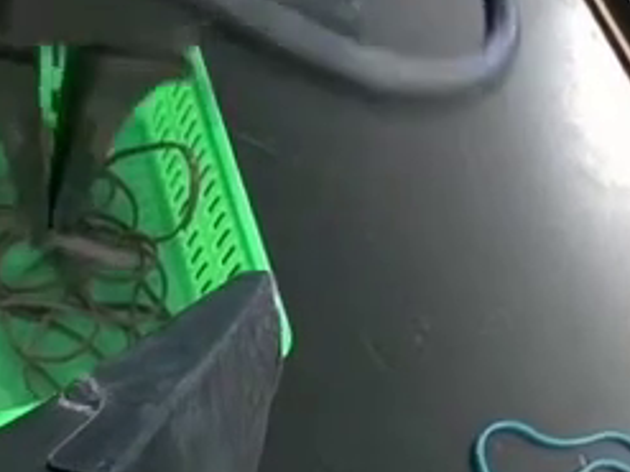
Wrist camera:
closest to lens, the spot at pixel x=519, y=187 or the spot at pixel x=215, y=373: spot at pixel x=215, y=373
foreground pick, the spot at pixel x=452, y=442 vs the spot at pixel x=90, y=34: spot at pixel x=90, y=34
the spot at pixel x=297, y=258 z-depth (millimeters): 368
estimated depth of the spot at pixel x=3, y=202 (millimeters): 333
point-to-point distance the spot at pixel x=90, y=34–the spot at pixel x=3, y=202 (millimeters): 134
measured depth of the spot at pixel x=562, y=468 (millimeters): 362
